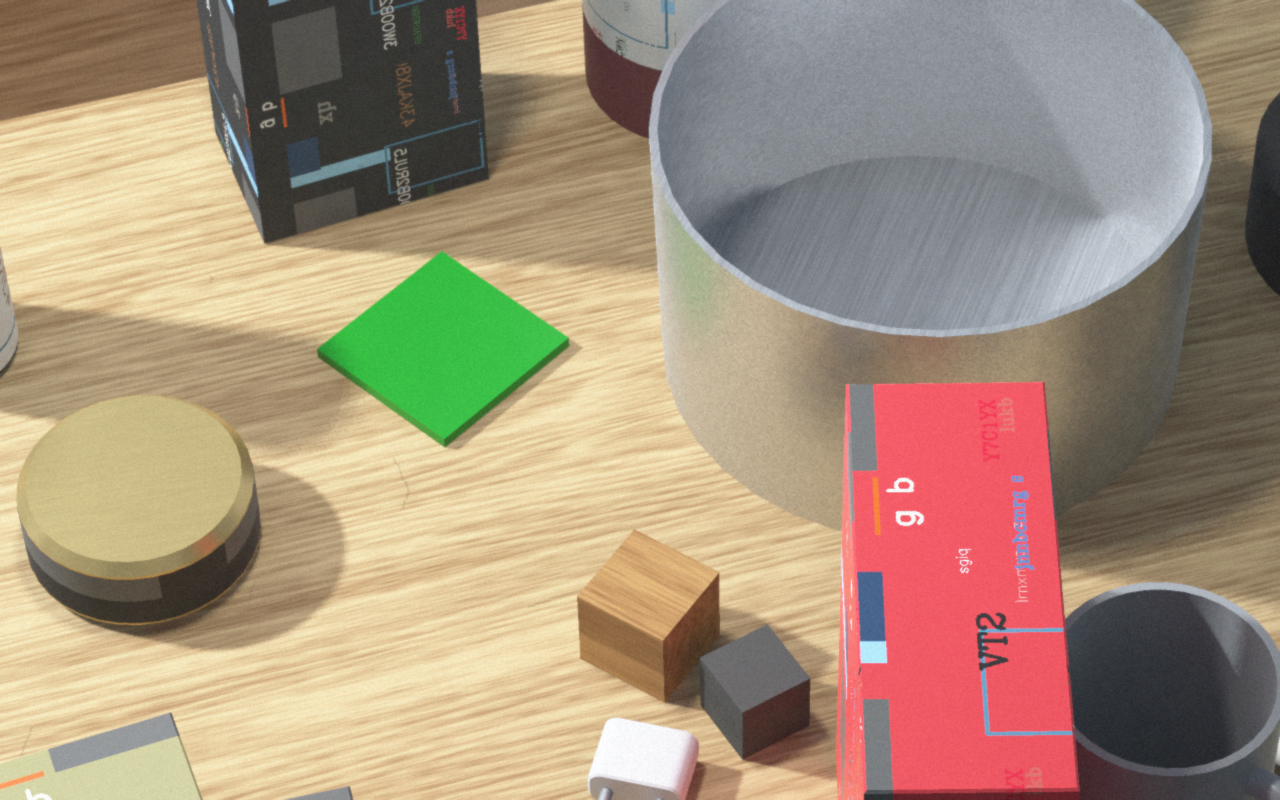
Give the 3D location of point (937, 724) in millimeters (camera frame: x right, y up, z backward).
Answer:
(86, -93, -1168)

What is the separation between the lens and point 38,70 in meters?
2.788

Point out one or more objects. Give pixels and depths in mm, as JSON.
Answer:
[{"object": "block", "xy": [755, 691], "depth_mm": 1389}, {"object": "cube", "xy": [649, 615], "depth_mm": 1401}]

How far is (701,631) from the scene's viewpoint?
142.2 cm

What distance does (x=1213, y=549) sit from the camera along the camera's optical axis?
1.460 metres

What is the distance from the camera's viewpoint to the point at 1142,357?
1.437 m

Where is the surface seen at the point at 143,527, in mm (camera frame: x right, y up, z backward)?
(-175, -45, -1432)

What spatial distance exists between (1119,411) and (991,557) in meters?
0.255

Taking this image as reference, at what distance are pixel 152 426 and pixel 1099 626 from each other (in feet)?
1.179

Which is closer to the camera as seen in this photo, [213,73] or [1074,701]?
[1074,701]

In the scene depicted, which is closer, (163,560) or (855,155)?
(163,560)

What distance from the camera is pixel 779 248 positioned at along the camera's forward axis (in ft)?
5.105

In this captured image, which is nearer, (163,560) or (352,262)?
(163,560)

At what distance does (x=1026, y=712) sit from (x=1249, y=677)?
0.180 meters

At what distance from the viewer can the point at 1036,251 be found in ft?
5.093

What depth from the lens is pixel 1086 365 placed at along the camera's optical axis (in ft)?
4.630

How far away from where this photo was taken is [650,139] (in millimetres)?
1441

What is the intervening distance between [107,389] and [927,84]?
1.095 ft
